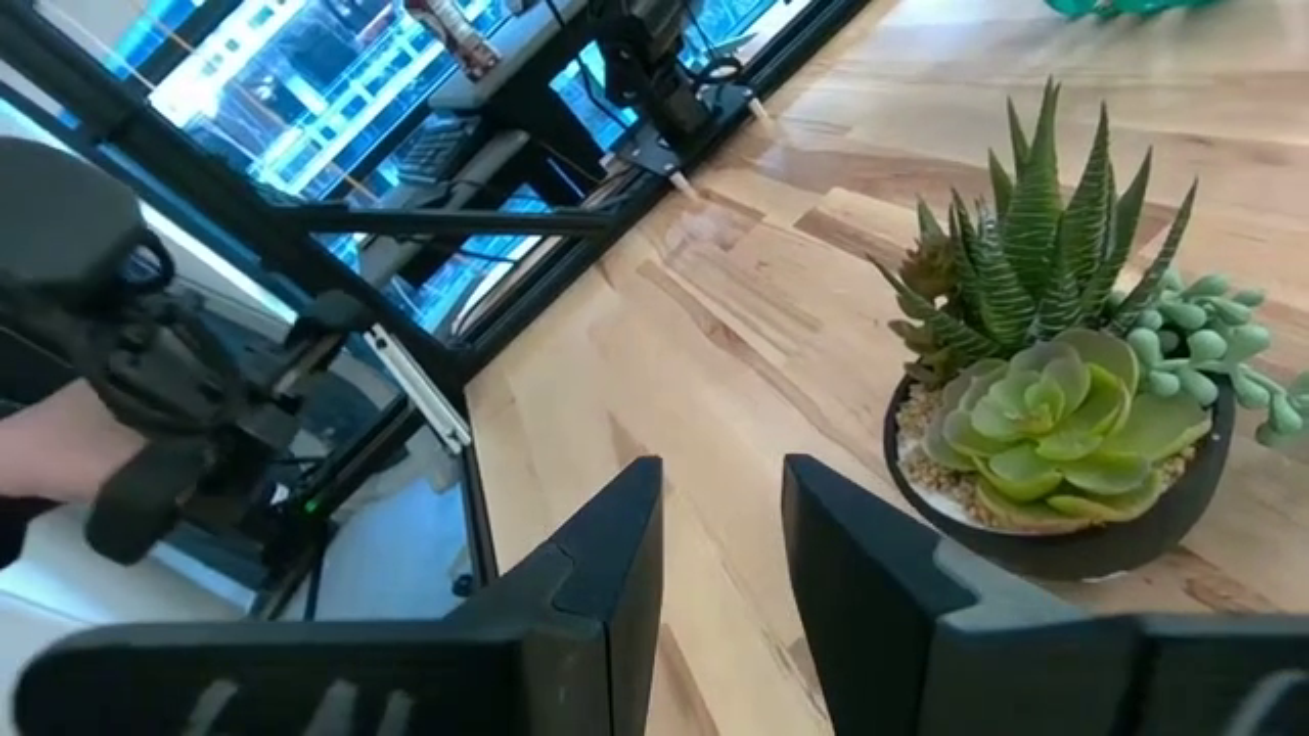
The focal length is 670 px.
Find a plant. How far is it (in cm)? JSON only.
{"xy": [1048, 426], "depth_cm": 19.0}
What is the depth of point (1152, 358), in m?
0.193
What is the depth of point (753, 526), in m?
0.337
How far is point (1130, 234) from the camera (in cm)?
19.4
